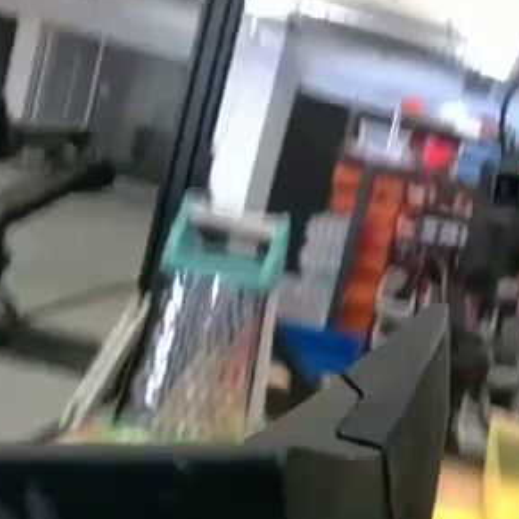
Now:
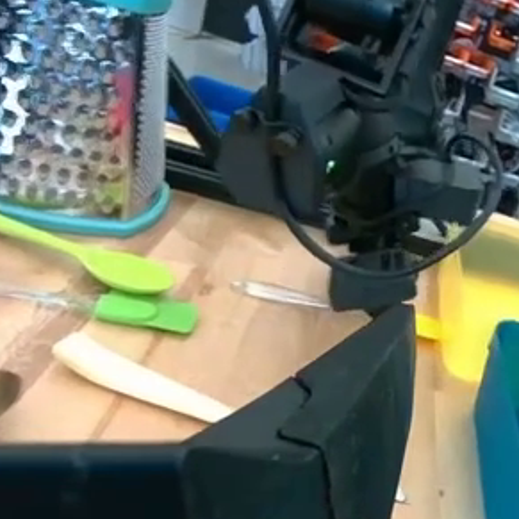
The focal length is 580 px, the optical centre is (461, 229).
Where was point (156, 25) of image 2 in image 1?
[271, 296]
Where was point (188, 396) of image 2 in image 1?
out of view
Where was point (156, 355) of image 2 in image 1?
out of view
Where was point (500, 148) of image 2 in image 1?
out of view
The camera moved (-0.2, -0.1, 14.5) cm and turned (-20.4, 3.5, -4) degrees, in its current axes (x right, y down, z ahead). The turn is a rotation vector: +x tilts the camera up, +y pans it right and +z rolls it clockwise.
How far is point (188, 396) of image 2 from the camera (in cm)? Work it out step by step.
Match in image 1: out of view, so can't triangulate
Depth by eye ≈ 33.1 cm
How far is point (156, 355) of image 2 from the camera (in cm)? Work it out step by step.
Match in image 1: out of view, so can't triangulate
Depth by eye ≈ 36.3 cm
